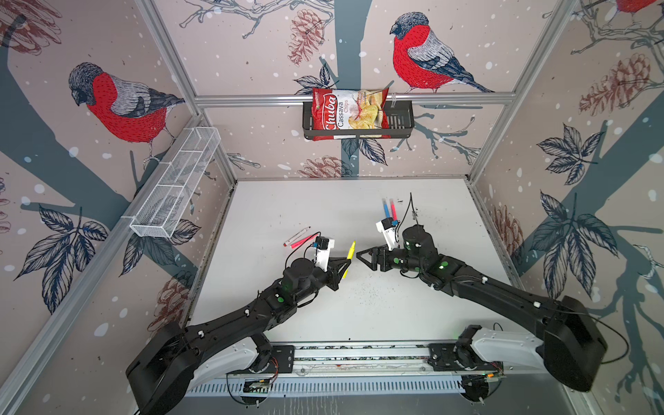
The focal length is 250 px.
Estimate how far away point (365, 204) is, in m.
1.13
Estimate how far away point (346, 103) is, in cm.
87.4
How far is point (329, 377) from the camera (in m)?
0.72
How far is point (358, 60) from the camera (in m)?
0.88
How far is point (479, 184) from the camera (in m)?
1.26
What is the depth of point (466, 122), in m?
1.05
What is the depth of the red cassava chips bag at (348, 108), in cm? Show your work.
Physical size ≈ 25.0 cm
Edges: (313, 108), (383, 108)
Apparent size = 383 - 313 = 70 px
Distance from the camera = focal length × physical size / apparent size = 250 × 25.0 / 70 = 89.3 cm
